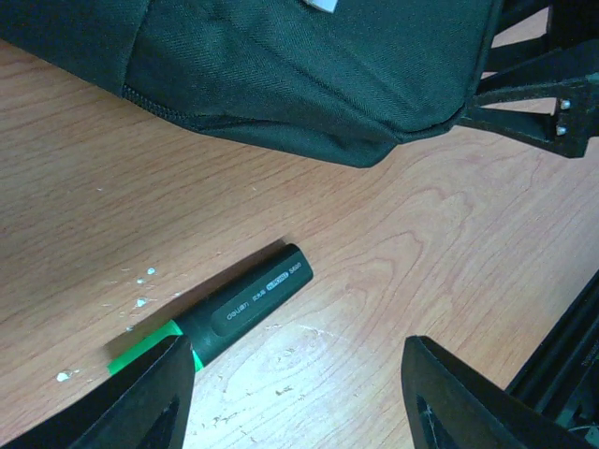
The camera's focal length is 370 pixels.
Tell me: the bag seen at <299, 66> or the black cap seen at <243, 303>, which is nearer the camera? bag
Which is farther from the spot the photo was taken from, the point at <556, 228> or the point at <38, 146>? point at <556, 228>
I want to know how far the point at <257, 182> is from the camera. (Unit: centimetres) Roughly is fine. 20
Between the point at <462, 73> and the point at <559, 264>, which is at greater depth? point at <559, 264>
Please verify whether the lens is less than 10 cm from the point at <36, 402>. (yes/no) No.
